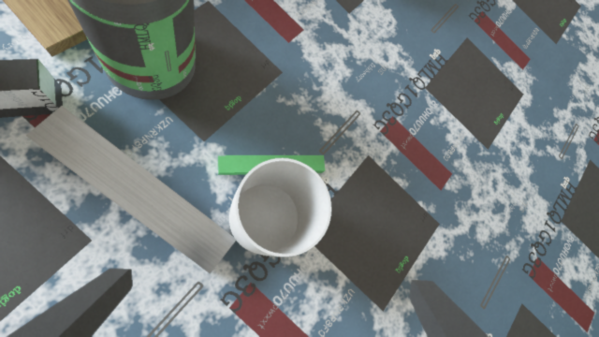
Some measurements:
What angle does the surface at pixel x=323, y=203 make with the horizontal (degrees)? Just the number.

89

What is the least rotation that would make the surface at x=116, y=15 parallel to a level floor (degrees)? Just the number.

90

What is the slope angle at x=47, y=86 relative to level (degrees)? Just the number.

90

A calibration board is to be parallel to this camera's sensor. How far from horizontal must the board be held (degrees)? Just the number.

22

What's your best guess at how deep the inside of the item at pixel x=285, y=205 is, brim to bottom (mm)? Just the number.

65

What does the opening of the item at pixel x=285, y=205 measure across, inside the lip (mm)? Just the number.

55

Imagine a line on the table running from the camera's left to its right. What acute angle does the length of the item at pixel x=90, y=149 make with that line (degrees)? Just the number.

36

